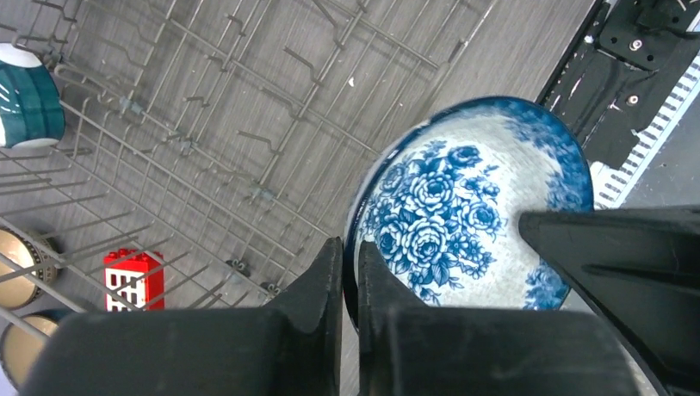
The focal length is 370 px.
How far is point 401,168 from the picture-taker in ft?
0.56

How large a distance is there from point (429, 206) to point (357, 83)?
0.28 metres

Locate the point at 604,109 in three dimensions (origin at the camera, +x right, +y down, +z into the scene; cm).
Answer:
(27.3, -9.4, 39.0)

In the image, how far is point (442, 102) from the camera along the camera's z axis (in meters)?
0.42

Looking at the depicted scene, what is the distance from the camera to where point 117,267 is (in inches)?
18.84

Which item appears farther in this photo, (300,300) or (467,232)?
(467,232)

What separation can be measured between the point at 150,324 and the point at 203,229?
0.49 meters

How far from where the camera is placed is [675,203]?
0.40 metres

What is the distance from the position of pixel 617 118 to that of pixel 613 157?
0.04m

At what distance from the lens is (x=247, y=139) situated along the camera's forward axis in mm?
460

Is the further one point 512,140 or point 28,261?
point 28,261

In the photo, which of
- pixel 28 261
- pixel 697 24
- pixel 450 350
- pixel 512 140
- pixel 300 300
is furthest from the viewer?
pixel 28 261

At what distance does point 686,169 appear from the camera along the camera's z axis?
38.9cm

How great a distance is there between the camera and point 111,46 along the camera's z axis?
467 mm

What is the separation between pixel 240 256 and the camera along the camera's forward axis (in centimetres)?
48.5

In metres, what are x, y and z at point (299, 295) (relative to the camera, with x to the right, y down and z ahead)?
(-0.012, 0.022, 0.085)

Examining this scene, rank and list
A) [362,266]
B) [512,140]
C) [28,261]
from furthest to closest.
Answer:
[28,261], [512,140], [362,266]

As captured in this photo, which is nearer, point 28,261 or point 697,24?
point 697,24

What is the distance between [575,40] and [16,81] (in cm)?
57.5

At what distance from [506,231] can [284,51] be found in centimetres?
34.4

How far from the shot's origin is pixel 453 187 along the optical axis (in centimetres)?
18.4

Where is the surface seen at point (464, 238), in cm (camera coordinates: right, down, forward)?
(5.9, 2.1, 19.2)

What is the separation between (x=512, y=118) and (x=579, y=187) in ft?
0.16
